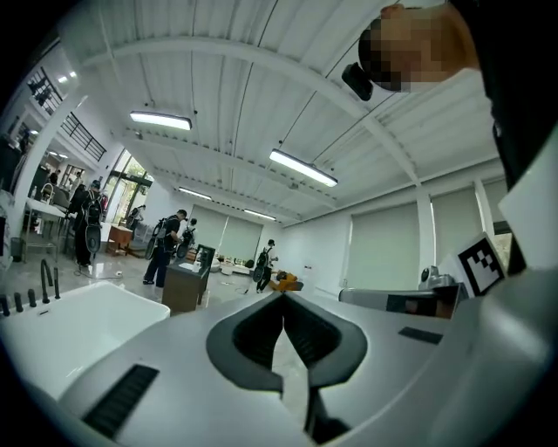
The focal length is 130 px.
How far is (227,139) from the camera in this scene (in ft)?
6.390

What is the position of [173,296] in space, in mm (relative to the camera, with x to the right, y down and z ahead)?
(-1351, 897, 1244)

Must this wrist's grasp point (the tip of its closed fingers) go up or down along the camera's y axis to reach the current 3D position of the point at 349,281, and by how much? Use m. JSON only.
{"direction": "down", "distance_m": 1.209}

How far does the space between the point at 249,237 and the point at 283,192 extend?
2.312m

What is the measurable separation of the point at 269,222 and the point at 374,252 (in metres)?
3.773

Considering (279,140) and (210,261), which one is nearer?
(279,140)

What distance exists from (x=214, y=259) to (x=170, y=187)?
324.7 cm

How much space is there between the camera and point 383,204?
7.523ft

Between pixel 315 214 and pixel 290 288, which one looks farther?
pixel 315 214

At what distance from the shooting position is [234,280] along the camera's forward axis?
426.2cm

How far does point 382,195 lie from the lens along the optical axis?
2.345 metres

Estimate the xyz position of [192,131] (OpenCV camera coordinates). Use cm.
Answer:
(-160.7, -166.4, 178.7)

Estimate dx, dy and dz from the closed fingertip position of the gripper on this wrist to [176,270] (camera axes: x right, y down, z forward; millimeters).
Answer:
(-1313, 511, 1211)

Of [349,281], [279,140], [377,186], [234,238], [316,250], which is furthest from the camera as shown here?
[234,238]

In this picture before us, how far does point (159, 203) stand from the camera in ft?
12.077

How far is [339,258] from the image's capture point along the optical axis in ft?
9.623

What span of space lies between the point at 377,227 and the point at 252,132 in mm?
2954

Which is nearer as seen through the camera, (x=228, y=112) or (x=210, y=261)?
(x=228, y=112)

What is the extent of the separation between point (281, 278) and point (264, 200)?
8.752ft

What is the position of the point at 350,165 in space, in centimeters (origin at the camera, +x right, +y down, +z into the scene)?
(114.6, -100.2, 198.0)

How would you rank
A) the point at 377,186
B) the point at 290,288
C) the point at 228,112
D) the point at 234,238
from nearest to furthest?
the point at 228,112, the point at 377,186, the point at 290,288, the point at 234,238

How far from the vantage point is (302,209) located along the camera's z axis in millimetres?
4307

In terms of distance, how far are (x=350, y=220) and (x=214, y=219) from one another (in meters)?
4.375

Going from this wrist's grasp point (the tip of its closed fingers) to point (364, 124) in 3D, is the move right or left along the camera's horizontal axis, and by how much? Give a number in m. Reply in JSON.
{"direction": "right", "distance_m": 0.870}

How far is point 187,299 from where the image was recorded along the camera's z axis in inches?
51.61

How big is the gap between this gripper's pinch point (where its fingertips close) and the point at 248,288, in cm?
429.7

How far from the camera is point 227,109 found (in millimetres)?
1388
